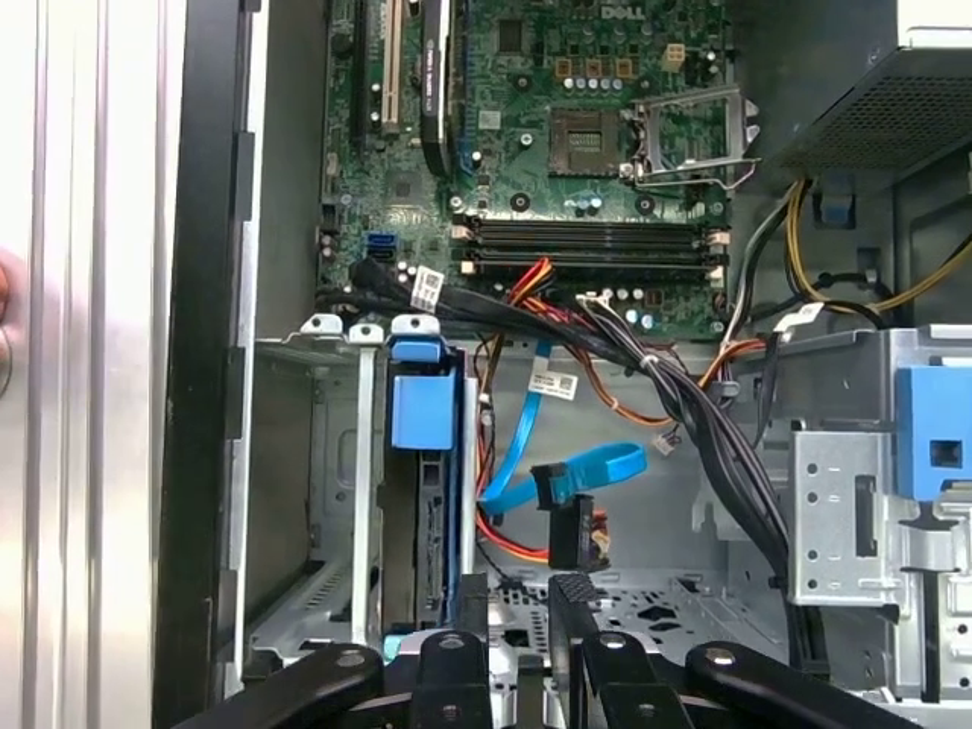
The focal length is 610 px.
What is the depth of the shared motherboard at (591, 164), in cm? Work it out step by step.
True size ≈ 24.7 cm
Edge pixels: (326, 152), (744, 171)
Size in the image = √((744 - 326)² + (171 - 152)²) = 418 px
Distance from the camera = focal length · true size / size in the image = 610 · 24.7 / 418 = 36.0 cm
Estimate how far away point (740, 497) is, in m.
0.245
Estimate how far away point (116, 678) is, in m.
0.370
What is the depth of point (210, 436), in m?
0.201
